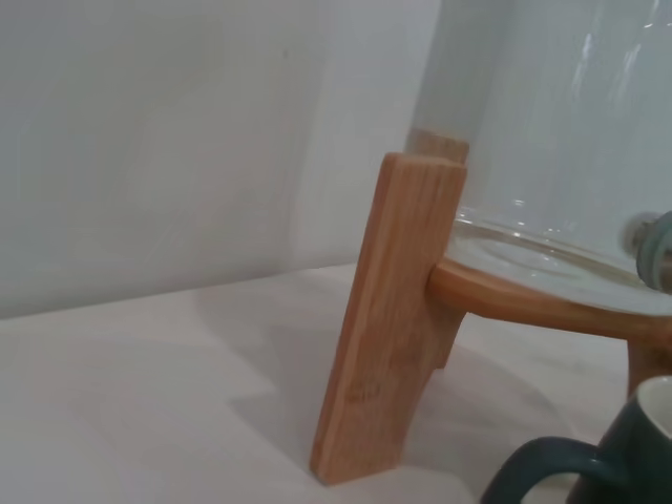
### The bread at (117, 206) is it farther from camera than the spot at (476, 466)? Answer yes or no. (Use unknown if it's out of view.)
unknown

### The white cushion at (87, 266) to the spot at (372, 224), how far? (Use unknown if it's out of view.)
unknown

